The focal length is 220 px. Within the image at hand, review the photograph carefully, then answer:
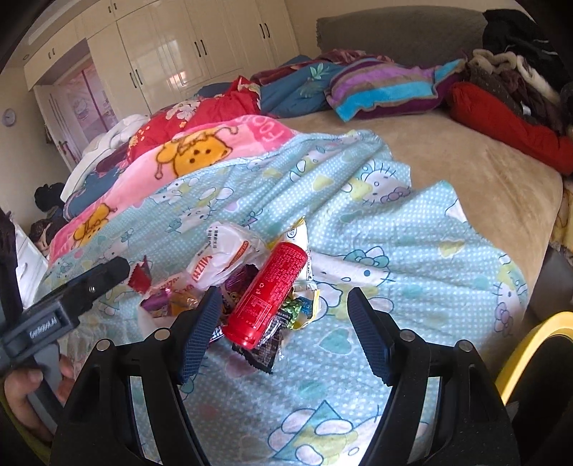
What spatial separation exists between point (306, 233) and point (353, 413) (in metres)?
0.17

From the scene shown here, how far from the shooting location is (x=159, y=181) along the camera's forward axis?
0.48 m

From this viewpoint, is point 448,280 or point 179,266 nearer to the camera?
point 448,280

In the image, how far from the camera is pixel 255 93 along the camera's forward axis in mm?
627

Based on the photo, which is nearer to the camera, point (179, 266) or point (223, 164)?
point (179, 266)

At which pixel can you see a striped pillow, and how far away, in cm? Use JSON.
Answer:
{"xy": [387, 90], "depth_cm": 47.4}

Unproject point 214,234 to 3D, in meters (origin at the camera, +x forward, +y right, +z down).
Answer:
(0.213, -0.071, -0.001)

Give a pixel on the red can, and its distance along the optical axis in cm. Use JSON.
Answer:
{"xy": [267, 296], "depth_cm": 16.2}

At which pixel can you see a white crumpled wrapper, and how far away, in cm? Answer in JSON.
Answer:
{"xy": [229, 251], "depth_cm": 21.0}

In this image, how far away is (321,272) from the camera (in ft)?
0.76

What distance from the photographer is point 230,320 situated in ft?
0.53

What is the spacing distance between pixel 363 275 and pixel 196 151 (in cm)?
46.5

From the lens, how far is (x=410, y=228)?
0.743ft

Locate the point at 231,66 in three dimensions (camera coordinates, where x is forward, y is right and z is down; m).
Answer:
(1.952, -0.629, -1.978)

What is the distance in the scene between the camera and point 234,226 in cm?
21.9

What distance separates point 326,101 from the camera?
68.5cm

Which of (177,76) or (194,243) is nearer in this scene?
(194,243)

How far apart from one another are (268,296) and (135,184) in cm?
52.9

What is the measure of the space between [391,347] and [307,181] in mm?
280

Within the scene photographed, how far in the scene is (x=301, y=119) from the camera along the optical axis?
0.66 metres

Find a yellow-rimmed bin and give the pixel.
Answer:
[526, 341]
